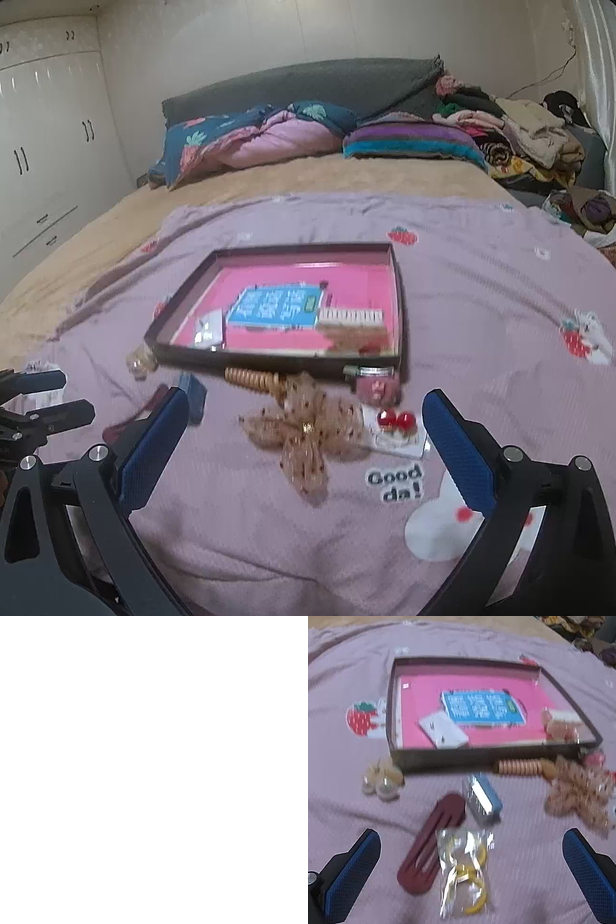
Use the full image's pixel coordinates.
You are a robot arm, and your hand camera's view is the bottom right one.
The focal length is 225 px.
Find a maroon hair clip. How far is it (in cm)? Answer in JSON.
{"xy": [434, 840], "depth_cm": 20.5}
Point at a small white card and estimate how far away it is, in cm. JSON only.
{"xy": [443, 729], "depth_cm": 28.4}
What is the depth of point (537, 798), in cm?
25.6
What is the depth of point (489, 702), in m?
0.351
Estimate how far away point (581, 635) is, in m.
1.472
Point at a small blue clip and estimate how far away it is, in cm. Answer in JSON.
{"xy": [483, 798], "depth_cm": 21.4}
